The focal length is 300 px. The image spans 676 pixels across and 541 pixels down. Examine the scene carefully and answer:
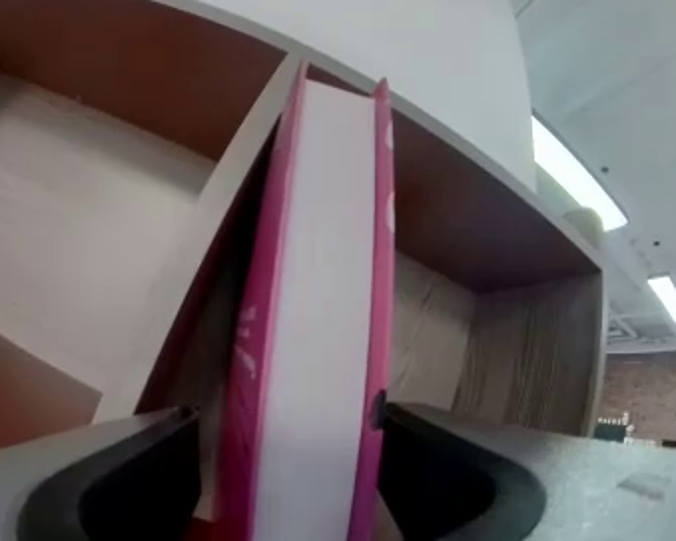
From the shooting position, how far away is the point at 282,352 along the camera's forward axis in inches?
2.76

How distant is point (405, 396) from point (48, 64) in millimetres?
412

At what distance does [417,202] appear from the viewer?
204 mm

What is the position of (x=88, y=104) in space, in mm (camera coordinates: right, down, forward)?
(-209, -144, 184)

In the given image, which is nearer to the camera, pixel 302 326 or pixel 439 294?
pixel 302 326

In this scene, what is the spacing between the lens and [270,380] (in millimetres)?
68

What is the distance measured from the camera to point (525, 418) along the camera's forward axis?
203 mm

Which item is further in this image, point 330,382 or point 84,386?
point 84,386

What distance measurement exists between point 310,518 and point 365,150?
0.105m

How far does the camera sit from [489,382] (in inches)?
9.84

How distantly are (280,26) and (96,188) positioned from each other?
0.919 ft

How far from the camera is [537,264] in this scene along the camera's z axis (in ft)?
0.726

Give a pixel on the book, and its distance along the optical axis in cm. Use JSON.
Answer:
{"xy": [322, 356], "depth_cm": 7.3}

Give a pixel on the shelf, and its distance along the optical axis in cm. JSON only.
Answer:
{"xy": [52, 218], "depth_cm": 16.5}

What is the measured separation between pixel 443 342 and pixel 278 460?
0.816ft

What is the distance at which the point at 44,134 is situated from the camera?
16.7 cm

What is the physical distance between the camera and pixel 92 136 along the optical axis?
0.608 ft

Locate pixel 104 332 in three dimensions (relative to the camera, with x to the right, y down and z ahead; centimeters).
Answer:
(-16.4, 4.6, 17.4)

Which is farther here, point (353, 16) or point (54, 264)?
point (353, 16)
